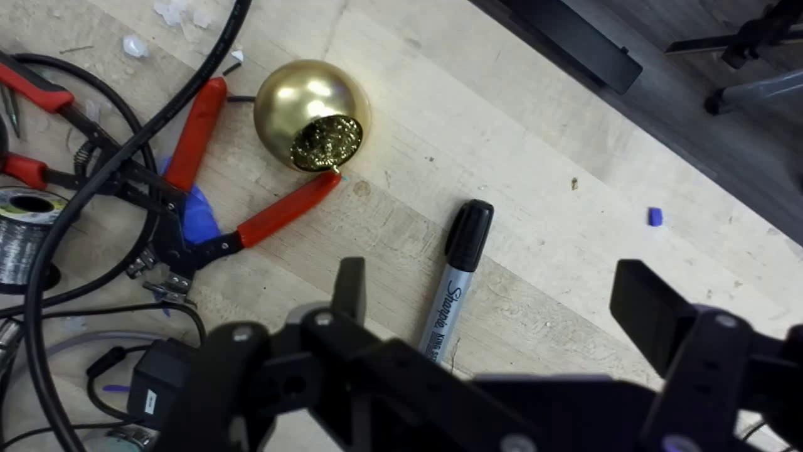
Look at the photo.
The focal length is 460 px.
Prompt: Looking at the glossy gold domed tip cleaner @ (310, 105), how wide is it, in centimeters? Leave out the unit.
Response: 6.6

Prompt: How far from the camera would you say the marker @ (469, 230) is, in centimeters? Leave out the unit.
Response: 32.1

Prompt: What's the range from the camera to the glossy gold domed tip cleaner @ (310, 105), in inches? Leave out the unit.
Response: 9.8

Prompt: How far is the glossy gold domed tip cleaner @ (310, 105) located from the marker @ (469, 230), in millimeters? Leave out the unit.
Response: 138

